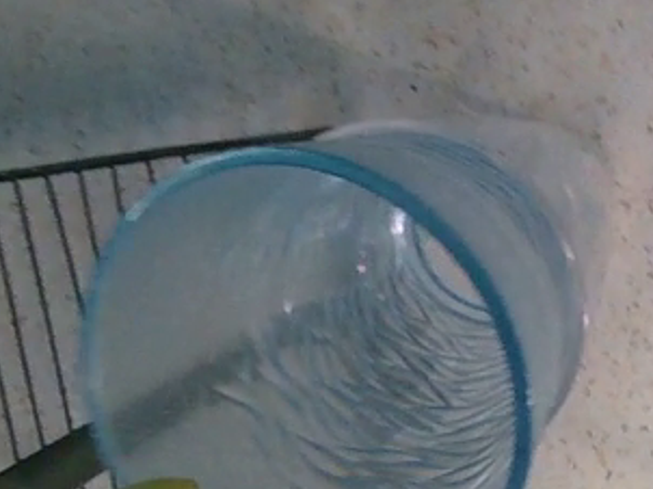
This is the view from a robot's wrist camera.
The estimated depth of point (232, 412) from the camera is 7.4in.
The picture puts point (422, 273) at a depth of 12.4in.
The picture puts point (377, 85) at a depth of 13.0in.
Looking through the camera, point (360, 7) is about 12.9in away.
